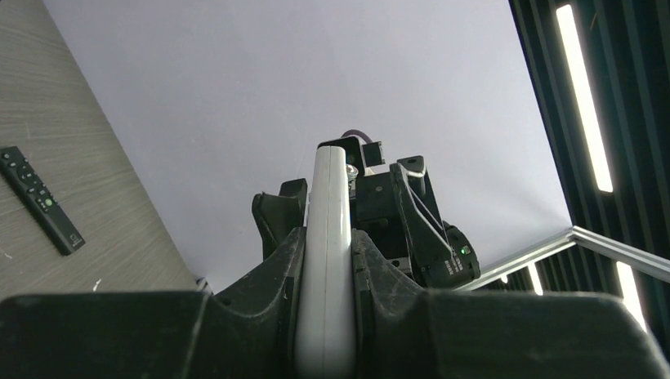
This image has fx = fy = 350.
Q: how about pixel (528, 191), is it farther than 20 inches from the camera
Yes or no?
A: Yes.
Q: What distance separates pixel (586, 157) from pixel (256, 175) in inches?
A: 95.5
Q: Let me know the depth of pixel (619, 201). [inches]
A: 88.0
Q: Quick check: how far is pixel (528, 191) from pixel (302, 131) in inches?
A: 23.7
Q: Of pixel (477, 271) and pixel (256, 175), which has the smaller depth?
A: pixel (477, 271)
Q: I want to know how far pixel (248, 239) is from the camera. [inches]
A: 33.2
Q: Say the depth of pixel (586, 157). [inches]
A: 92.8
